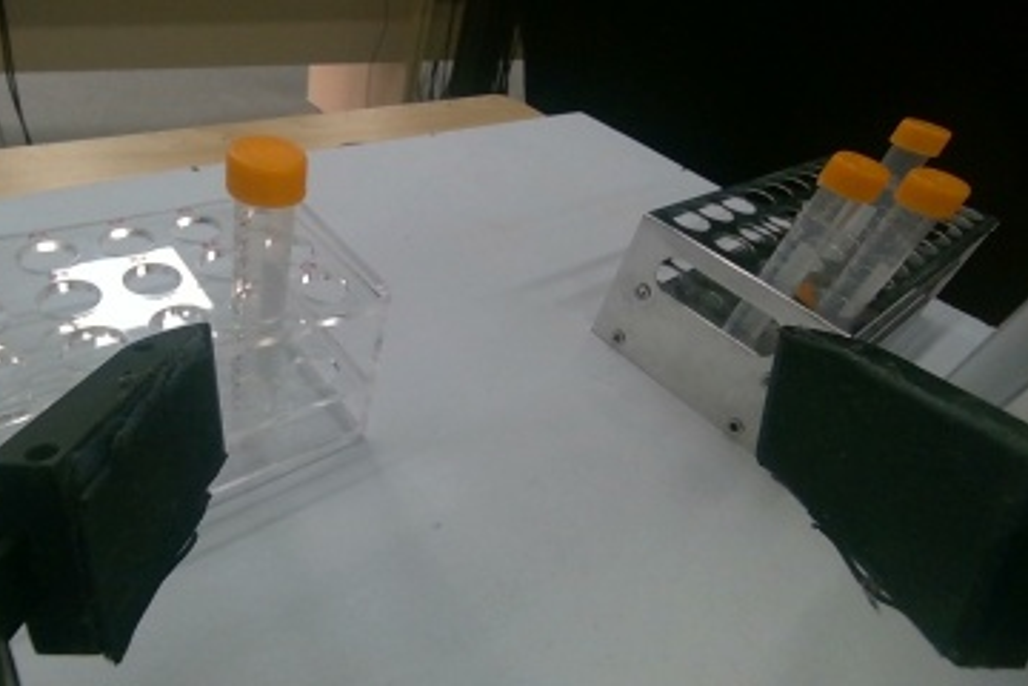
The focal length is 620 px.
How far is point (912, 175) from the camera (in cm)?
23.4
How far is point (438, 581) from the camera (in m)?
0.21
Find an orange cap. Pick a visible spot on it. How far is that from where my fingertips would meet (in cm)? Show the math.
Where the fingertips would meet: at (479, 354), depth ≈ 11.2 cm
Orange cap: at (266, 161), depth ≈ 15.9 cm
Forward = object depth − fingertip depth = 15.9 − 11.2 = 4.7 cm
Right of the fingertips ≈ -5.0 cm
Down from the fingertips ≈ -4.9 cm
Total distance = √(forward² + right² + down²) = √(4.7² + (-5.0)² + (-4.9)²) = 8.4 cm
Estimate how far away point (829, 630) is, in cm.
22.4
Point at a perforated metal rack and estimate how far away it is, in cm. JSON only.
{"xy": [703, 241], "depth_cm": 28.1}
